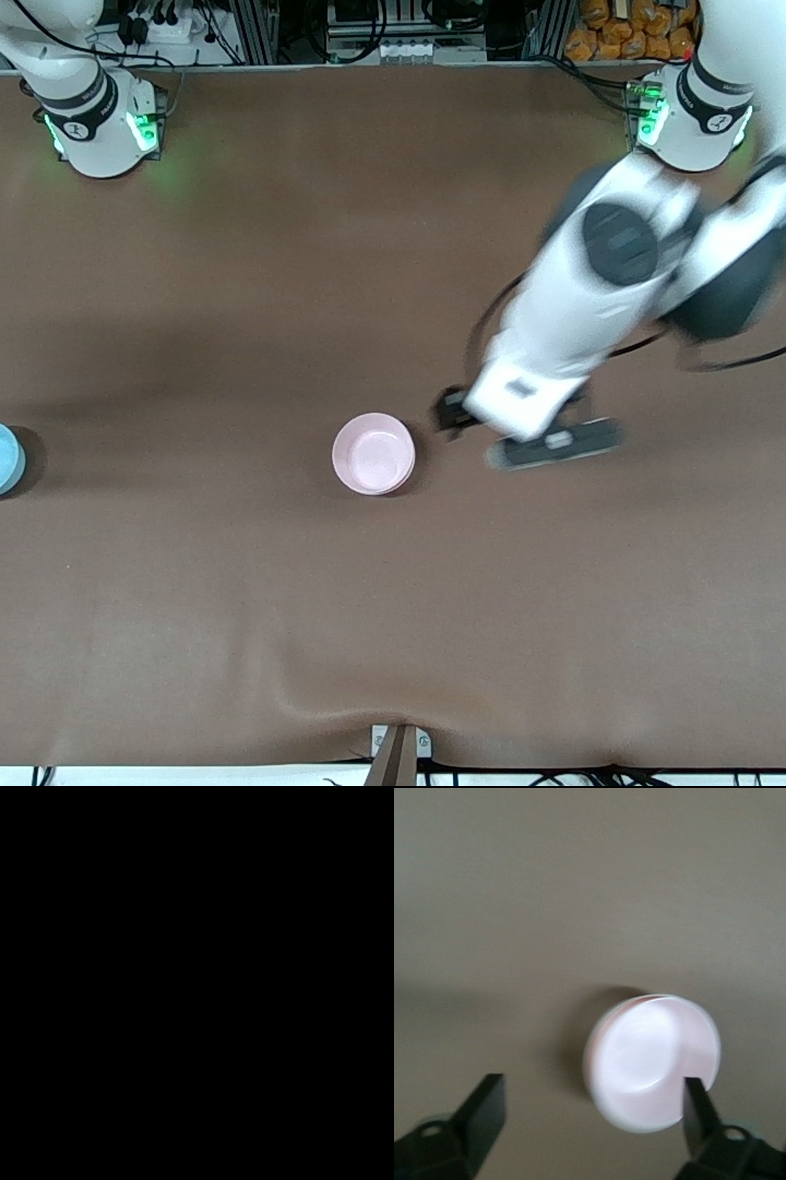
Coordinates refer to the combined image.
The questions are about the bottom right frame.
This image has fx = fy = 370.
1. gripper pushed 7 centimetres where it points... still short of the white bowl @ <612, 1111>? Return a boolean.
True
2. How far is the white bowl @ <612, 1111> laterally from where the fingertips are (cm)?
0.6 centimetres to the right.
